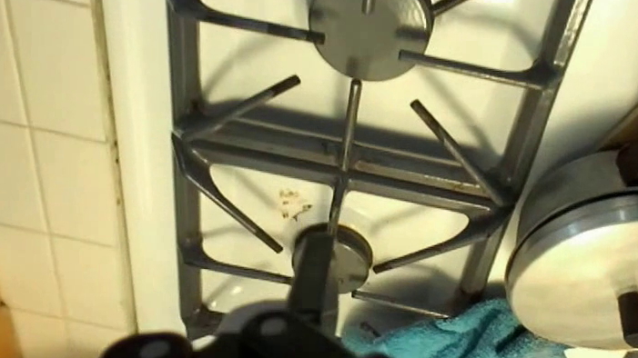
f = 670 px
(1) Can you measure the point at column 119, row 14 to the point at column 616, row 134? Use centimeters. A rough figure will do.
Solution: Just about 34 centimeters.
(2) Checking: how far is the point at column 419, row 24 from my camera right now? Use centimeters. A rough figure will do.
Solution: Somewhere near 42 centimeters.
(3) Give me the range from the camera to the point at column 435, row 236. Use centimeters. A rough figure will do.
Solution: About 56 centimeters from the camera.
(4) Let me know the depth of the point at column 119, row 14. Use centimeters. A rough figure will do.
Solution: Looks like 46 centimeters.
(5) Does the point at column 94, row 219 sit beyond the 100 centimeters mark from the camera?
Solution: no
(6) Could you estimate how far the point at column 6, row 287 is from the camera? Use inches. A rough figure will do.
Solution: Depth: 25 inches.
